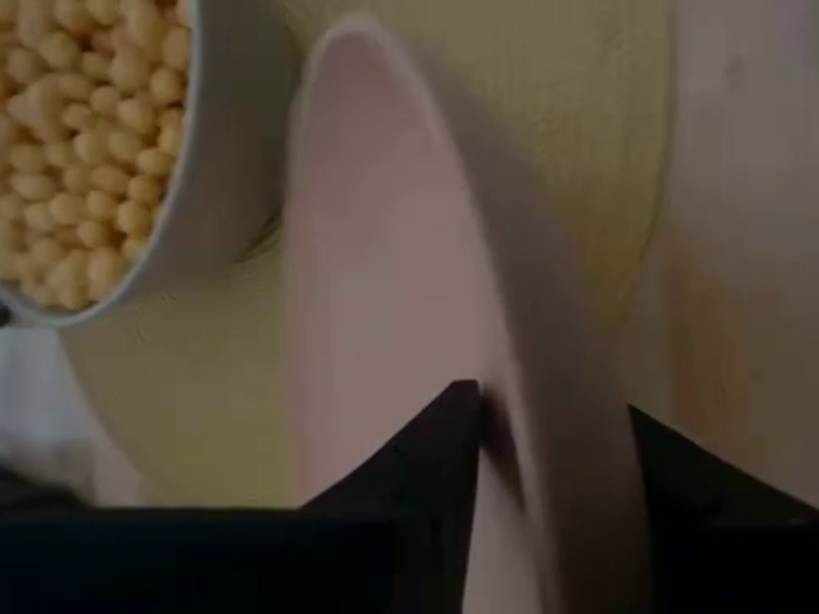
Determine how far the end effector tips are from the cereal ball located at (69, 205). Measure in metres. Number only. -> 0.183
